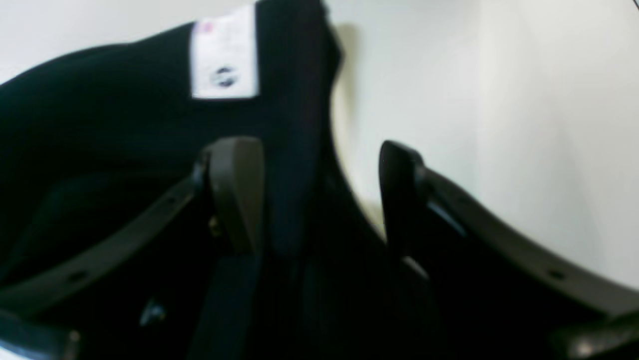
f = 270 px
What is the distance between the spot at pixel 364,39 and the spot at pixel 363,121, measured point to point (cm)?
6.1cm.

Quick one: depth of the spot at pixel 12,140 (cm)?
13.7cm.

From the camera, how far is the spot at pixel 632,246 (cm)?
16.5cm.

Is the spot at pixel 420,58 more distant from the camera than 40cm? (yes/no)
No.

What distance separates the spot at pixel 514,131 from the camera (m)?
0.178m.

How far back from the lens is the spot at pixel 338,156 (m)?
0.159m.

